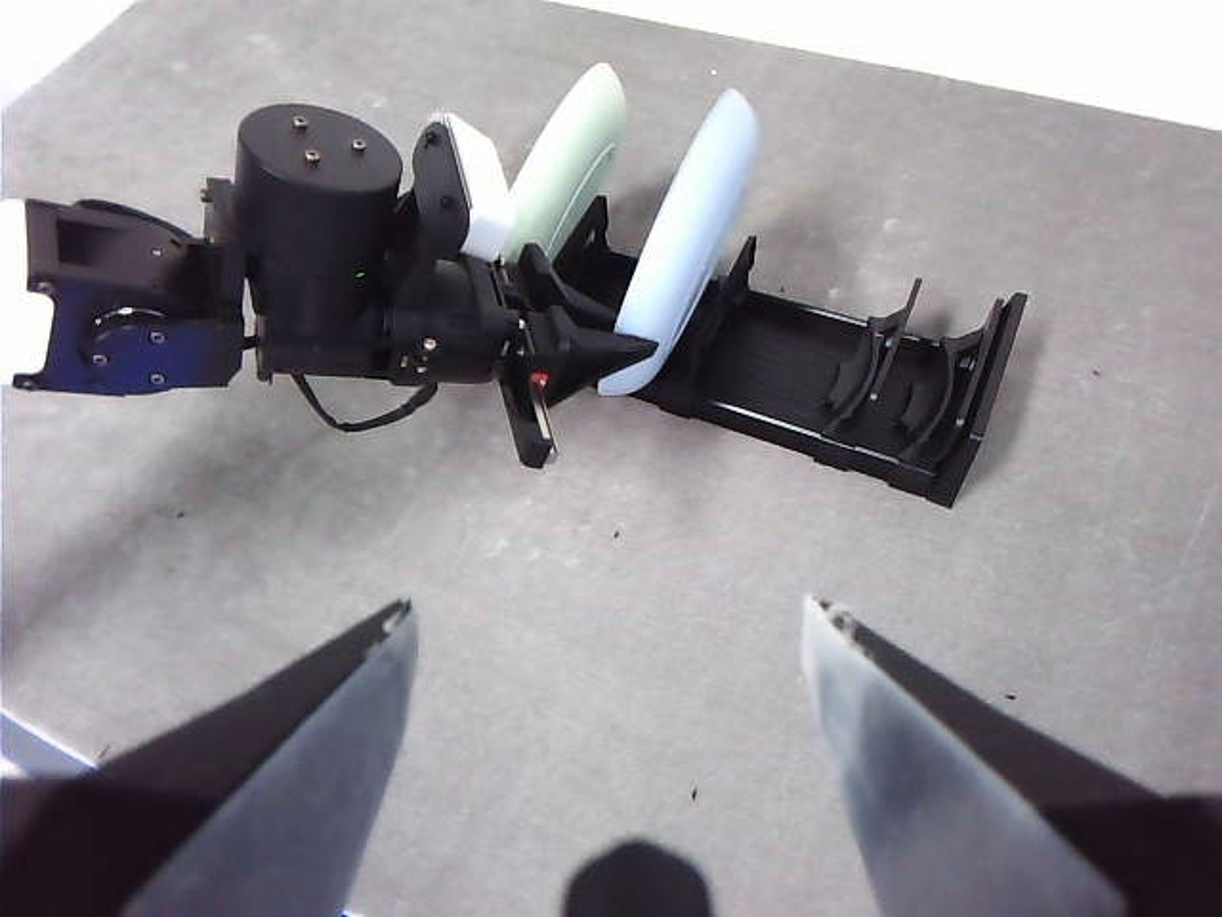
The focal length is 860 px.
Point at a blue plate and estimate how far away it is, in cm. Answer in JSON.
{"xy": [678, 230], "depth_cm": 44.6}
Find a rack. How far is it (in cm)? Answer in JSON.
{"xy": [841, 392], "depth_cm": 58.3}
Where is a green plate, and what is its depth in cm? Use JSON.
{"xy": [569, 161], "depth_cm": 50.3}
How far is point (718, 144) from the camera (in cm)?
45.1
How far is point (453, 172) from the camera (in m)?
0.38
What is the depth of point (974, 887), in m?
0.09
